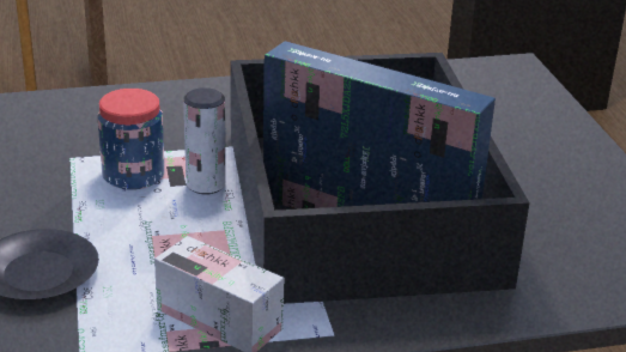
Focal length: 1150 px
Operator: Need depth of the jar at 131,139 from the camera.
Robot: Seen from the camera, the jar at 131,139 lies at a depth of 1.47 m.
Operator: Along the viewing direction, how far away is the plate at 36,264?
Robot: In camera coordinates, the plate at 36,264 has a depth of 1.36 m.
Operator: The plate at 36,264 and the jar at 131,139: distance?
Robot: The estimated distance from the jar at 131,139 to the plate at 36,264 is 0.21 m.
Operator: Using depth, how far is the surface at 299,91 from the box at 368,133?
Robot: As the crow flies, the surface at 299,91 to the box at 368,133 is 0.10 m.
